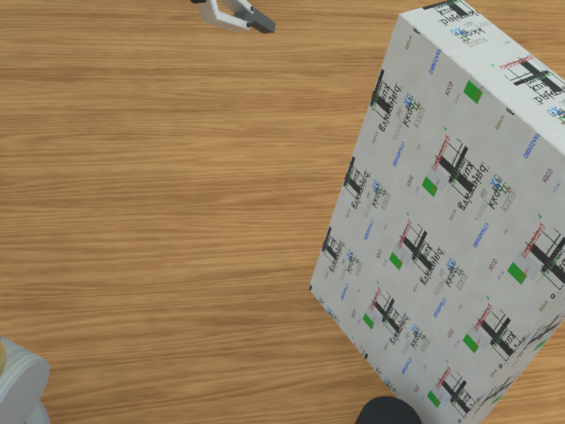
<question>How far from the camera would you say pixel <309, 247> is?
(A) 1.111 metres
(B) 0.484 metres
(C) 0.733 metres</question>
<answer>(C) 0.733 metres</answer>
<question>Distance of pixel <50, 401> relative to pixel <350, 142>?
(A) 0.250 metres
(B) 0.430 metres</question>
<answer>(B) 0.430 metres</answer>
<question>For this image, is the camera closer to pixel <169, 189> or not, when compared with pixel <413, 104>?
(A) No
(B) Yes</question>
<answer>(A) No</answer>
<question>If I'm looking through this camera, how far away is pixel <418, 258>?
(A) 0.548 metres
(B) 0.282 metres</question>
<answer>(A) 0.548 metres</answer>
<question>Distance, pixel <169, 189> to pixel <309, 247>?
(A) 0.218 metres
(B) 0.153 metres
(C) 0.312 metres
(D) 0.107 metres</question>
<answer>(B) 0.153 metres</answer>
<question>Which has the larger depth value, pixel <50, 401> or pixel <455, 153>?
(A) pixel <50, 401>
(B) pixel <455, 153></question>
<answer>(A) pixel <50, 401></answer>
